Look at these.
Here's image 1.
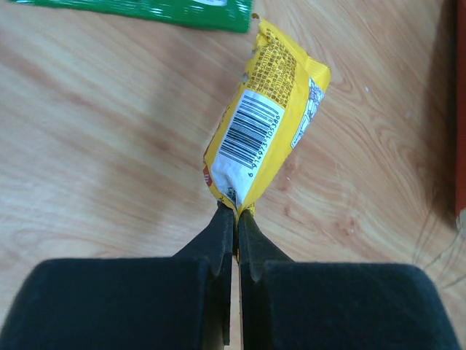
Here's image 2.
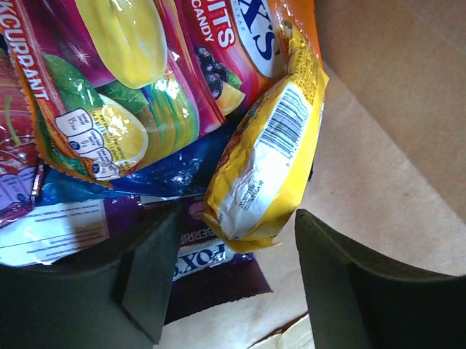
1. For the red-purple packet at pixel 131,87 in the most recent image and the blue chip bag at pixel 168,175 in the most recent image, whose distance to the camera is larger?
the blue chip bag
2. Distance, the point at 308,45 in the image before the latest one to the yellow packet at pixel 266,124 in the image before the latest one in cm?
14.5 centimeters
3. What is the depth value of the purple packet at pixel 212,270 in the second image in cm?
16.1 centimeters
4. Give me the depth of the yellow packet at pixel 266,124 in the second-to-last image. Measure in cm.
12.5 centimeters
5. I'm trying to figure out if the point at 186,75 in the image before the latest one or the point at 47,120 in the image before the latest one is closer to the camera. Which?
the point at 47,120 in the image before the latest one
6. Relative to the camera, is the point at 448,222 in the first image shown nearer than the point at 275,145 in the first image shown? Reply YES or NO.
NO
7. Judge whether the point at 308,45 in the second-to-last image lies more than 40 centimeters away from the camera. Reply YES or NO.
NO
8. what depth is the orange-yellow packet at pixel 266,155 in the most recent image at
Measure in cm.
13.4 centimeters
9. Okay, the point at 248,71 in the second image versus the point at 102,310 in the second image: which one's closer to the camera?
the point at 102,310 in the second image
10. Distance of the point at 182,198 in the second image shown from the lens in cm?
15.5 centimeters
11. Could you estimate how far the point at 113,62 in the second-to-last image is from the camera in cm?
17.3 centimeters
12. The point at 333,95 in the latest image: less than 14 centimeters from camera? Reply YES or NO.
NO
